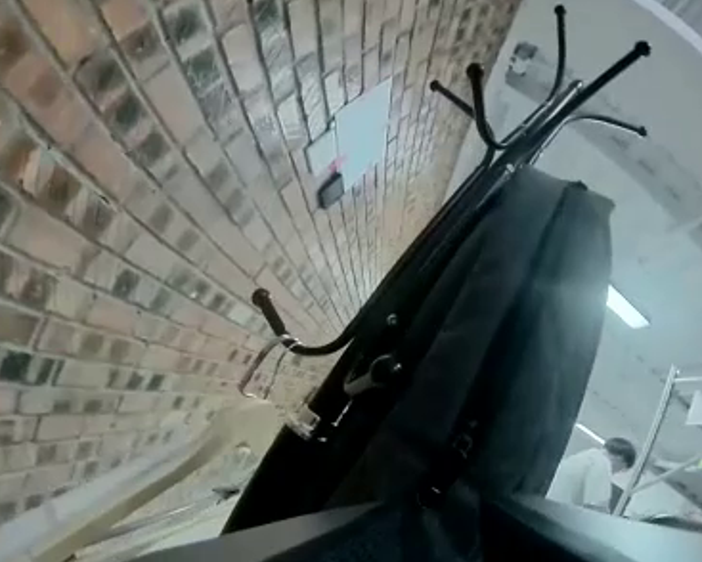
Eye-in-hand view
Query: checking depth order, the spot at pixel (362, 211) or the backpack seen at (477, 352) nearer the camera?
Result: the backpack seen at (477, 352)
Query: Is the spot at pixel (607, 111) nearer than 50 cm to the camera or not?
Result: no
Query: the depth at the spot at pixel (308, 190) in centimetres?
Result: 78.9 cm
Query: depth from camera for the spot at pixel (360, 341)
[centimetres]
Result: 25.9 cm
